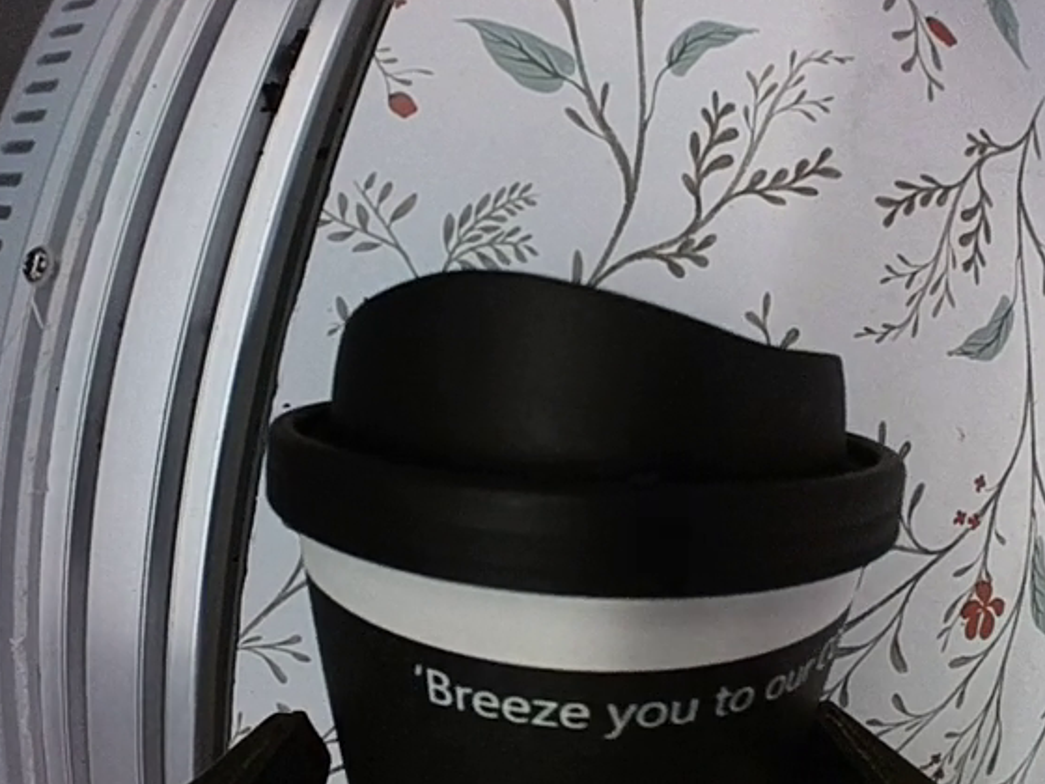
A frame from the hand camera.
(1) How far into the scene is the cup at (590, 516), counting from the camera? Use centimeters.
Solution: The depth is 5.3 cm.
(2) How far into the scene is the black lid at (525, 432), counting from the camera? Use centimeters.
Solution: The depth is 6.1 cm.
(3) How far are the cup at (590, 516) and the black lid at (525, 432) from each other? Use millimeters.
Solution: Looks like 12 mm.
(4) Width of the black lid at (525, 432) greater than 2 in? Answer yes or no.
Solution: no
